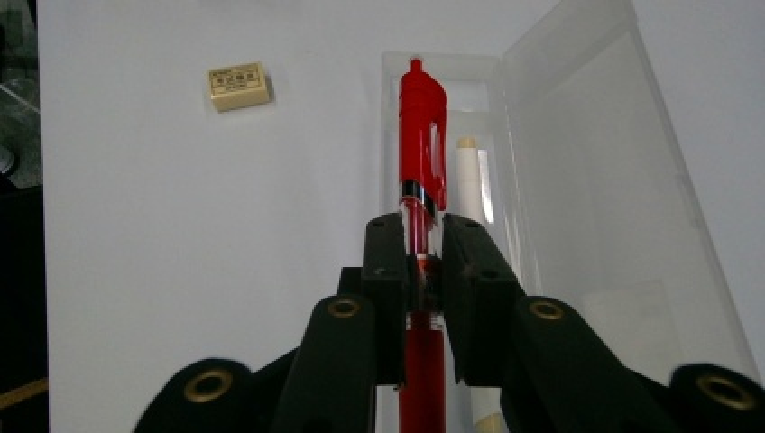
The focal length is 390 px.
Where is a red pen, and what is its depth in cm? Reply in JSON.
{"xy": [423, 94], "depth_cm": 10.7}
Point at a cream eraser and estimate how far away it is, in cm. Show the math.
Pixel: (237, 82)
Edge pixels: (209, 92), (265, 81)
Apparent size = √((265 − 209)² + (92 − 81)²) = 57 px
Actual size ≈ 3.3 cm
Distance from the camera = focal length × actual size / apparent size = 390 × 3.3 / 57 = 22.6 cm
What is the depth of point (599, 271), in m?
0.158
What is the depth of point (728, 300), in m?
0.118
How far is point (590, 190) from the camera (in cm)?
16.7
